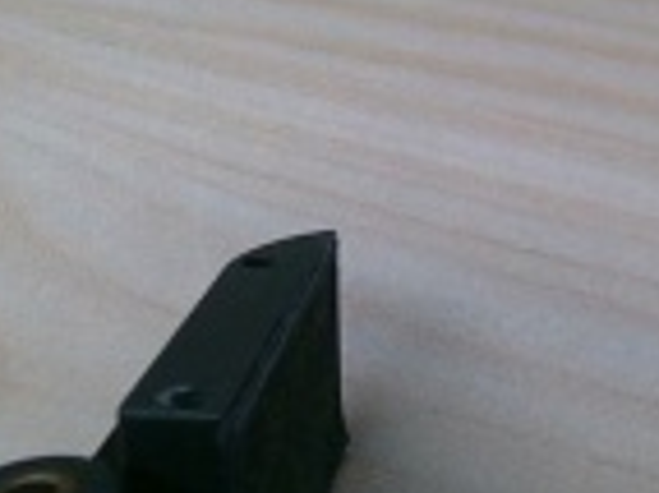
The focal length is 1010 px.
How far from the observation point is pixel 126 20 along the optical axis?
14.6 centimetres

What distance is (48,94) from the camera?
0.141 meters

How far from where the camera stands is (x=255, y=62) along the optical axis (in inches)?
5.47

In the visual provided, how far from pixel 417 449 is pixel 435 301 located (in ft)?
0.059

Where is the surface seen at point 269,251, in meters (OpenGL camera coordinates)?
(-0.005, 0.000, -0.090)

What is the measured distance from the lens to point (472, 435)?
0.107 meters

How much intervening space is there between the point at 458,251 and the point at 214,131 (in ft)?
0.120

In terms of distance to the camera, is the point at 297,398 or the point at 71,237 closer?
the point at 297,398

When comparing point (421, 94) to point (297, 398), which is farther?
point (421, 94)

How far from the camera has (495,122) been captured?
12.8cm

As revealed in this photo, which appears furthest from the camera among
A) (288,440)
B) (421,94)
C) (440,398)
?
(421,94)

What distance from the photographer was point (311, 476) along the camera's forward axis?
0.271 feet

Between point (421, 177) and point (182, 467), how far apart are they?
0.221 ft

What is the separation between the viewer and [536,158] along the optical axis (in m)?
0.125

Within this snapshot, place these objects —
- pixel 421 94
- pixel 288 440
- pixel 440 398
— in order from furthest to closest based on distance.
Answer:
pixel 421 94 > pixel 440 398 > pixel 288 440

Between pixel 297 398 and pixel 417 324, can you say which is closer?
pixel 297 398

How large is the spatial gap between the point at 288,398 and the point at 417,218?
0.167 ft

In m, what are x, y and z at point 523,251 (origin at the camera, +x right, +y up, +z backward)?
(0.023, -0.001, -0.118)

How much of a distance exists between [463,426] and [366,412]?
1.1cm

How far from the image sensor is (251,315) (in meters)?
0.077

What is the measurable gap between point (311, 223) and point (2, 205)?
3.9 centimetres

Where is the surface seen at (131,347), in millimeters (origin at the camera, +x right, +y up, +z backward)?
(-22, -11, -119)

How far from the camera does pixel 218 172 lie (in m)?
0.130
